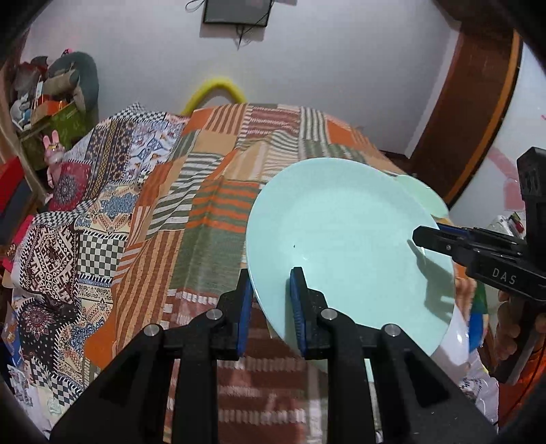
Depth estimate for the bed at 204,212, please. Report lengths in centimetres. 32 centimetres.
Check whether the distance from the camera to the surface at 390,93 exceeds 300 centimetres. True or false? False.
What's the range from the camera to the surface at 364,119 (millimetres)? 1647 millimetres.
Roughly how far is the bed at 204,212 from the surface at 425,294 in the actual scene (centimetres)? 31 centimetres.
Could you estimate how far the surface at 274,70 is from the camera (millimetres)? 1184 millimetres.
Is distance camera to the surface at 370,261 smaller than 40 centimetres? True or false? True.
